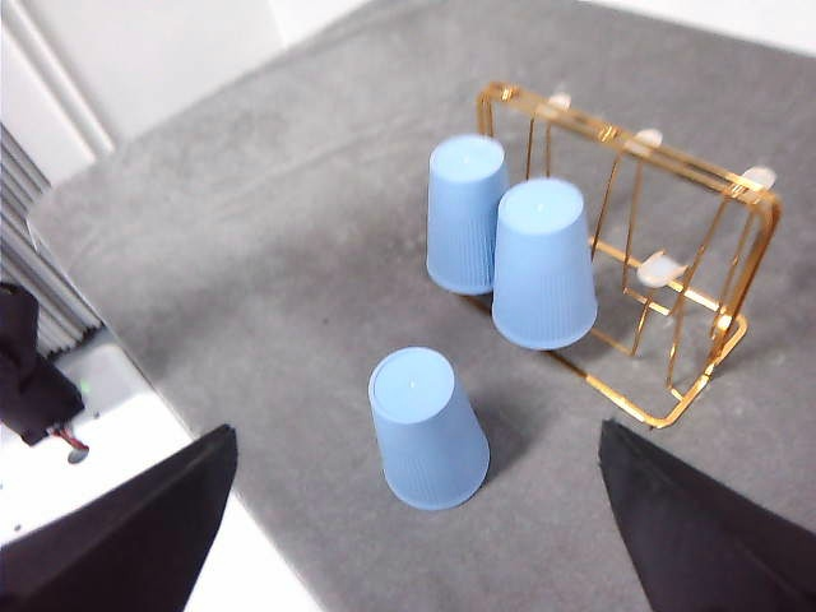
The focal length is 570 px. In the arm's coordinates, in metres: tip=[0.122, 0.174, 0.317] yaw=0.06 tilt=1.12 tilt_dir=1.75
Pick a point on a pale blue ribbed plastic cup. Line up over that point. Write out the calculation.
Pale blue ribbed plastic cup: pixel (435, 453)
Spot straight below the gripper: below the picture
Gap right in the picture ~ -0.038 m
Gap up in the picture ~ 0.114 m
Picture right, in the arm's axes = (cos(yaw), sin(yaw)) = (cos(0.06), sin(0.06)) = (0.998, 0.060)
Picture up, in the arm's axes = (-sin(yaw), cos(yaw)) = (-0.060, 0.998)
Move = gap right * picture right + gap up * picture up = -0.038 * (0.998, 0.060) + 0.114 * (-0.060, 0.998) = (-0.045, 0.111) m
Target = tip + move = (0.122, 0.174) + (-0.045, 0.111) = (0.077, 0.285) m
Length of the move = sqrt((-0.045)**2 + 0.111**2) = 0.120 m
Lined up before the move (within 0.02 m)? 0.120 >= 0.02, so no
